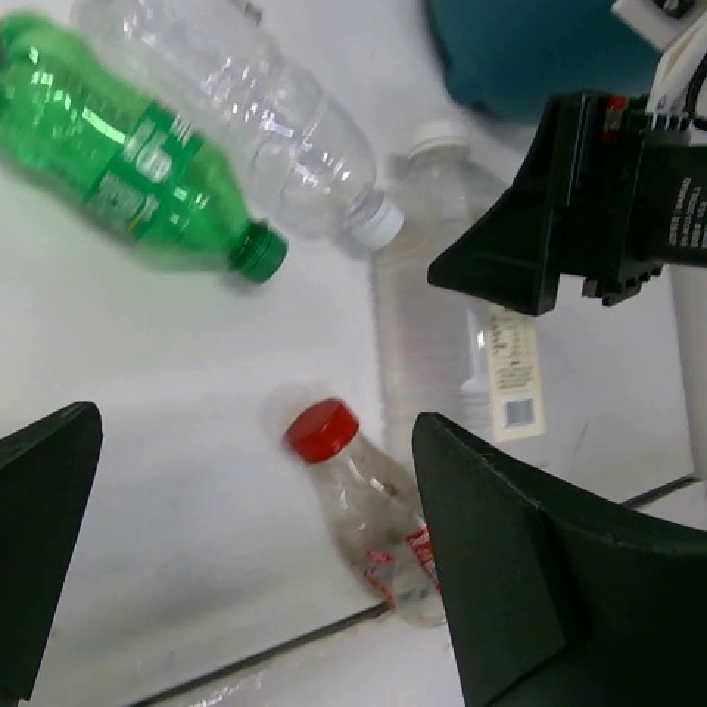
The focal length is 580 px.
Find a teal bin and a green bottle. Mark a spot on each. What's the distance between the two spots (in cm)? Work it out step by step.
Teal bin: at (510, 55), depth ≈ 40.7 cm
Green bottle: at (124, 158), depth ≈ 24.5 cm
Difference across the image ≈ 26.5 cm
Depth difference = 40.7 - 24.5 = 16.2 cm
Distance = sqrt(difference across the image^2 + depth difference^2) = sqrt(26.5^2 + 16.2^2) = 31.1 cm
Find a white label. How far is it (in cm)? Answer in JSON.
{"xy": [517, 401], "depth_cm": 34.4}
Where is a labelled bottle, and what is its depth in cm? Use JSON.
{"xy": [458, 357], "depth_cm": 33.8}
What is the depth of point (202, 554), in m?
0.309
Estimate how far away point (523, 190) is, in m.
0.277
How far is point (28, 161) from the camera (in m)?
0.253
